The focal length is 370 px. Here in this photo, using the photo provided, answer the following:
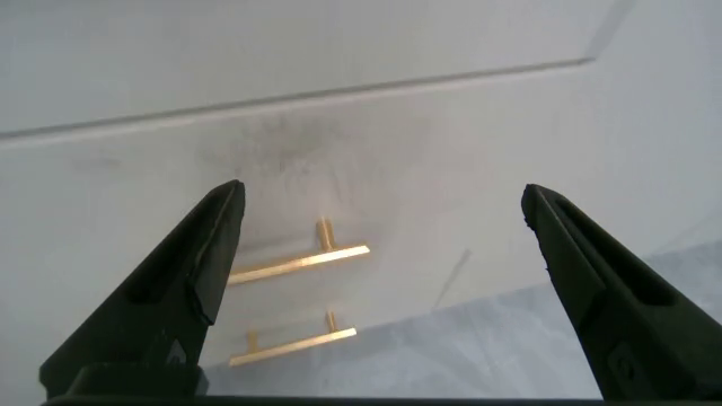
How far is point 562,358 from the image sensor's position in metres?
0.617

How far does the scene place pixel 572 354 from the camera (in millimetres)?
620

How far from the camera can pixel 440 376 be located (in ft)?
1.960

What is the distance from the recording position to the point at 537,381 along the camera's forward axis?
23.47 inches

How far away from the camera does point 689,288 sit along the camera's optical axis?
69.8 centimetres

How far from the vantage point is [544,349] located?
2.047 feet

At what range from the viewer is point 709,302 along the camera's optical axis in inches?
26.81

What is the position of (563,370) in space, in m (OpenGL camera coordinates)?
(0.341, -0.284, -0.606)

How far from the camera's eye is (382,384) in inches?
23.23

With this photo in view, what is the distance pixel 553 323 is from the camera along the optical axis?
0.647 meters
